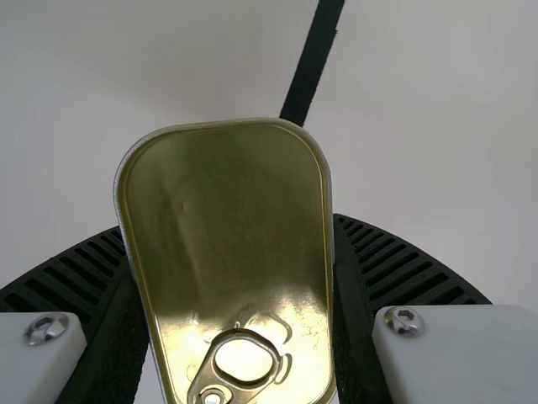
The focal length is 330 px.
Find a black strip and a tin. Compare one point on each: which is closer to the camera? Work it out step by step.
Black strip: pixel (315, 63), depth ≈ 23.9 cm
Tin: pixel (228, 219), depth ≈ 8.9 cm
Depths: 8.9 < 23.9
Closer to the camera: tin
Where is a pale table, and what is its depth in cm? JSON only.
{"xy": [150, 76], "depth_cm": 22.0}
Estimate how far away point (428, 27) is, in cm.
25.2
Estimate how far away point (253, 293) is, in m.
0.092
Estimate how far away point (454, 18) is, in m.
0.256
